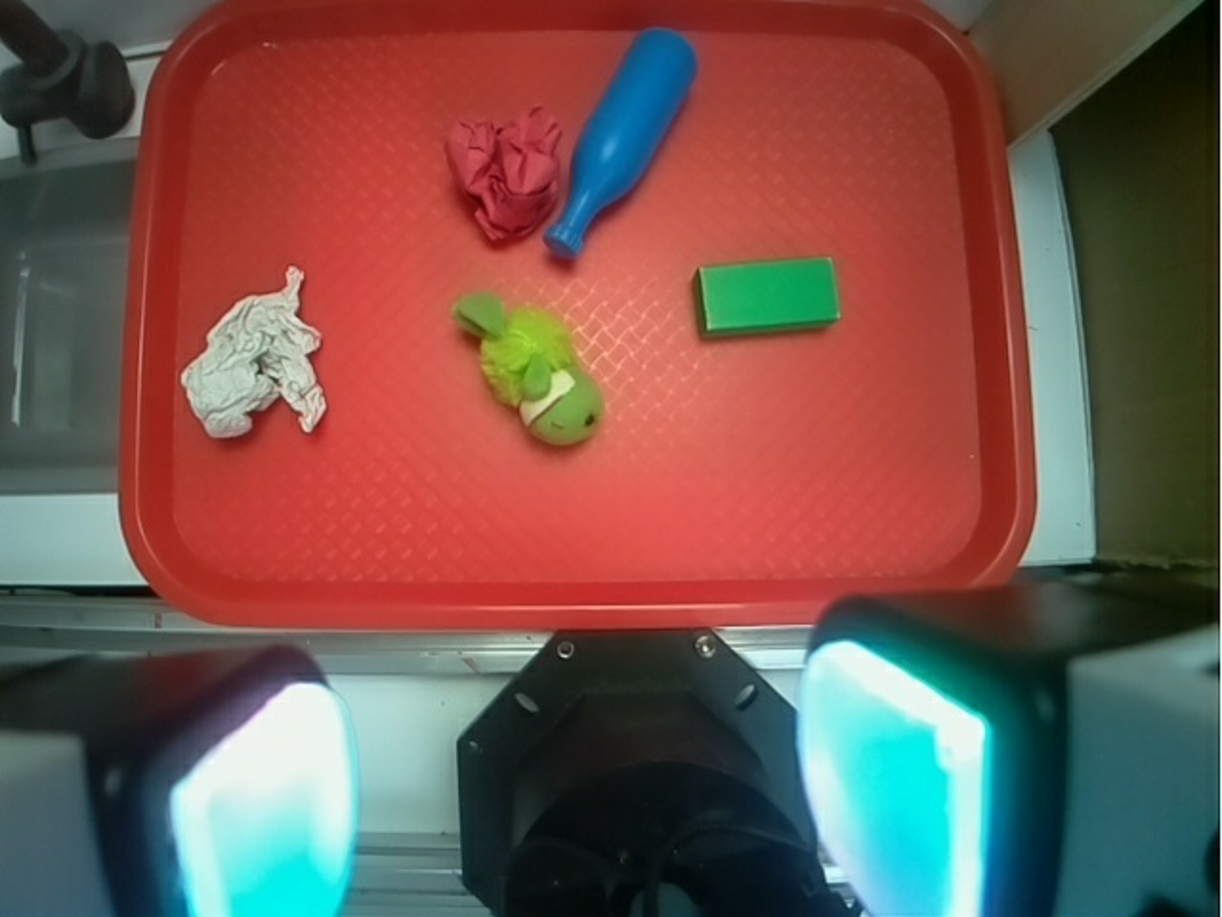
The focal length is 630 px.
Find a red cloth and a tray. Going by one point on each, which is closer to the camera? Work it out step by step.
Red cloth: pixel (503, 172), depth ~ 26.3 cm
Tray: pixel (955, 478), depth ~ 29.0 cm
Comparison: 26.3 < 29.0
Answer: red cloth
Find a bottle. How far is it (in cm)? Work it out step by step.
Position in the image: (619, 140)
Opposite edges: (587, 126), (650, 161)
Size in the image = sqrt((650 - 587)**2 + (161 - 126)**2) = 72 px
Actual size ~ 3.2 cm
Distance from the camera = focal length * actual size / size in the image = 630 * 3.2 / 72 = 28.0 cm
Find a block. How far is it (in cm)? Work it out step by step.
Position in the image: (764, 295)
Opposite edges: (701, 302), (836, 290)
Size in the image = sqrt((836 - 701)**2 + (302 - 290)**2) = 136 px
Actual size ~ 6.1 cm
Distance from the camera = focal length * actual size / size in the image = 630 * 6.1 / 136 = 28.3 cm
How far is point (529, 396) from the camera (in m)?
0.26
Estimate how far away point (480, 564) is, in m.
0.28
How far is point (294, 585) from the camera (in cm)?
28.0
